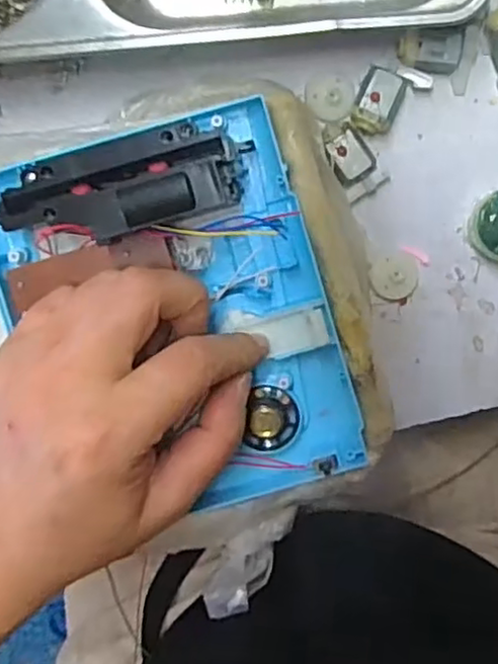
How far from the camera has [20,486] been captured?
25.2cm

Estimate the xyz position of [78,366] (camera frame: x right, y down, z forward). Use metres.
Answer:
(-0.057, 0.010, 0.241)

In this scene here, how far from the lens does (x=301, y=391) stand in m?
0.301

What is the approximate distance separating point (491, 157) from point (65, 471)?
226 mm

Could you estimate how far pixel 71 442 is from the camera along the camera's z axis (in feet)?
0.774

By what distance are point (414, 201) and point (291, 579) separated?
8.11 inches

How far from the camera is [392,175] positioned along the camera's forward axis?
30.7 centimetres

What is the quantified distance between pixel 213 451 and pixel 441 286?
0.436ft

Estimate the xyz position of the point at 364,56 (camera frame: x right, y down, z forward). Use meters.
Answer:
(0.054, -0.128, 0.291)

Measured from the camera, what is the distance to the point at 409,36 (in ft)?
0.912

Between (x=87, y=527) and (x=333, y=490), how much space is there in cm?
10.4

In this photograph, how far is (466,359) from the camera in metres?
0.320

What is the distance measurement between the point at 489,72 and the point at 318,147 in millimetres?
94

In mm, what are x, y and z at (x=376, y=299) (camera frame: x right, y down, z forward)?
(62, -18, 320)

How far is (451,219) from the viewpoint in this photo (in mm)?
309

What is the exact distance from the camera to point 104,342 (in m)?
0.242

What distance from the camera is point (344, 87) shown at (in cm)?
29.6

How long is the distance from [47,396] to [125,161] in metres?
0.093
